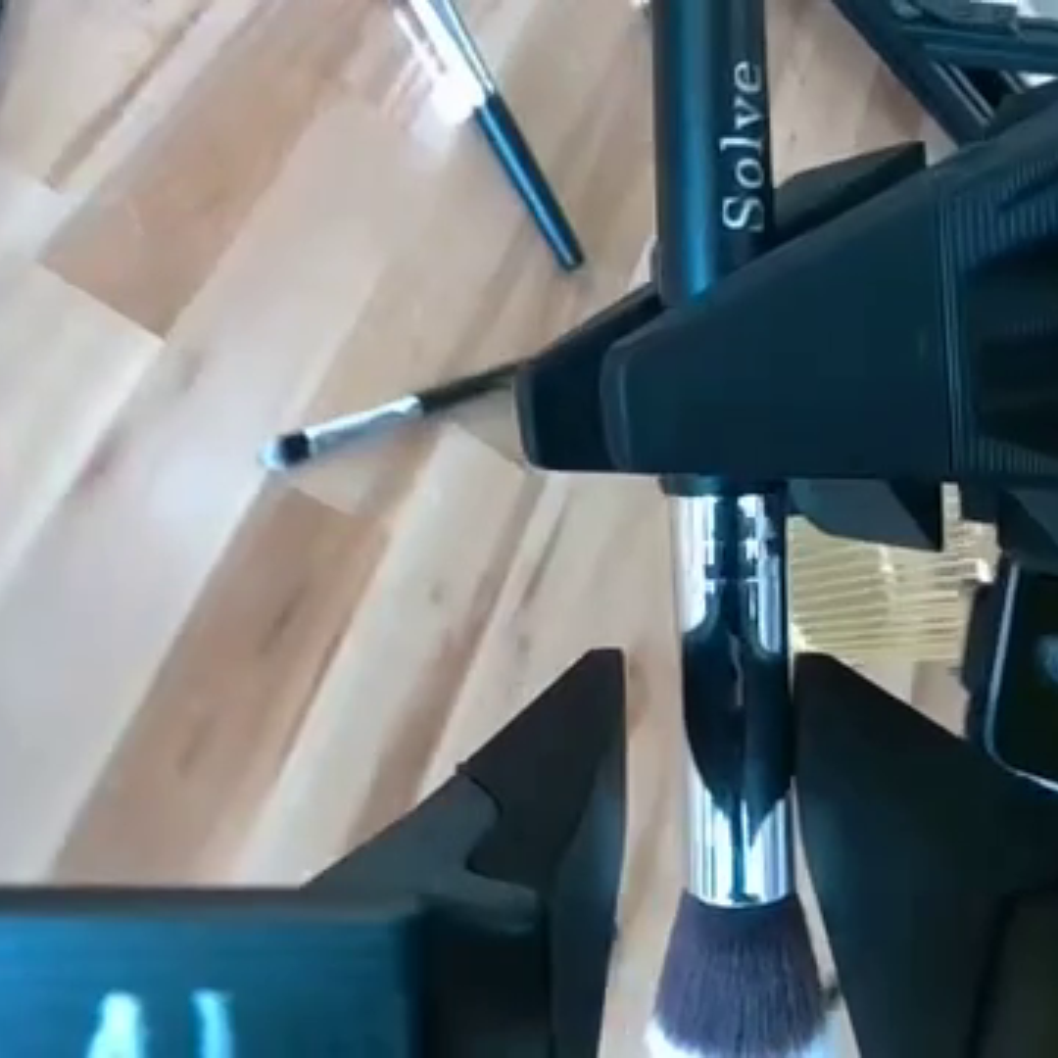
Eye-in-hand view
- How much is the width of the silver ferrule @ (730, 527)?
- 1.1 cm.
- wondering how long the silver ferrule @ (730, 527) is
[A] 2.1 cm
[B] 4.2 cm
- [B] 4.2 cm
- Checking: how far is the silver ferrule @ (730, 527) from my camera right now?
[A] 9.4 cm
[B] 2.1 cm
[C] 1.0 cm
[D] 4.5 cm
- [A] 9.4 cm
